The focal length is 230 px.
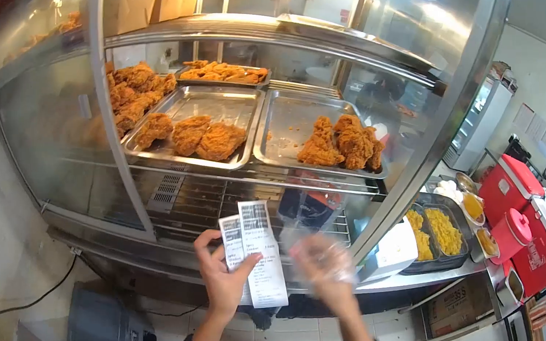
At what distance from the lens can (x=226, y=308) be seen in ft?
0.904

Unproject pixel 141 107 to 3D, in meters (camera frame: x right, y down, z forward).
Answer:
(-0.307, -0.150, 0.447)

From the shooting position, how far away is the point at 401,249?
0.541 metres

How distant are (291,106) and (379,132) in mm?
416

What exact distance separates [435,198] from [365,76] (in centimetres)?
129.3

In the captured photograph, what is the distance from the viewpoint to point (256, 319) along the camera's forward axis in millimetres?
955

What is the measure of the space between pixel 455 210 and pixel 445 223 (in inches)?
6.04

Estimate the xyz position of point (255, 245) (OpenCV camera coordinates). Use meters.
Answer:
(-0.028, 0.116, 0.339)

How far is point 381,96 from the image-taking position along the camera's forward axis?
1258 mm

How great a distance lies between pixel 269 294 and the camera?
31.5 centimetres

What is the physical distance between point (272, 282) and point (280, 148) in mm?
250

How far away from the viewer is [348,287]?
0.905ft

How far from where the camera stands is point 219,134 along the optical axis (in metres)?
0.396

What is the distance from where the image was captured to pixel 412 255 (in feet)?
1.765

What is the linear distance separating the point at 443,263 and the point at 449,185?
1.852 ft

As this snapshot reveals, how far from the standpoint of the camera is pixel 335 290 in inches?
10.62

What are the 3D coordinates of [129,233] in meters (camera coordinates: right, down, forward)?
(-0.345, 0.141, 0.443)

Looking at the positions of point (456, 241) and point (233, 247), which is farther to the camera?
point (456, 241)

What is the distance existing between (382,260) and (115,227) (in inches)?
27.05
